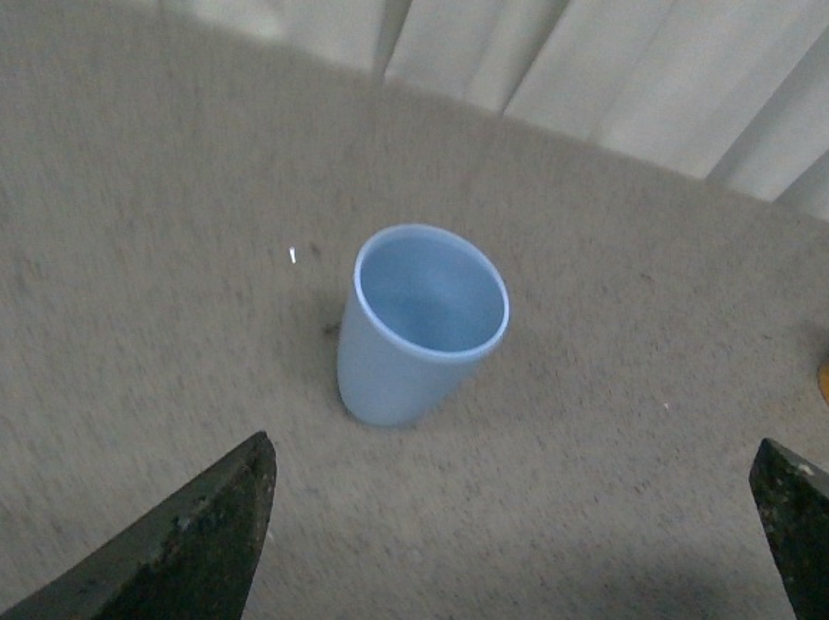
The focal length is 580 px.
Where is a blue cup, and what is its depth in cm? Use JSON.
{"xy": [425, 309], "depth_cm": 33.5}
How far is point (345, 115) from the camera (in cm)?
49.2
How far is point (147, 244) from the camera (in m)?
0.350
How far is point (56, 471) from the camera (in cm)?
26.6
